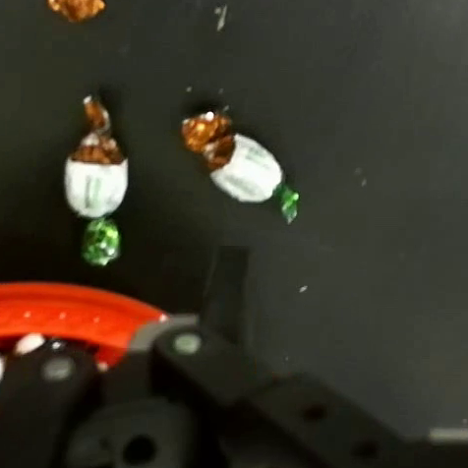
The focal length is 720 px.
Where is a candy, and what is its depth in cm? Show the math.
Pixel: (245, 167)
Edges: (222, 189), (260, 145)
Size in the image = sqrt((260 - 222)**2 + (189 - 145)**2) = 58 px
Physical size ~ 2.2 cm
Distance from the camera = focal length * physical size / size in the image = 720 * 2.2 / 58 = 27.3 cm
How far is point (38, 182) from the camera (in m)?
0.270
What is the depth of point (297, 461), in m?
0.084
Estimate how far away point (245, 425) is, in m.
0.091
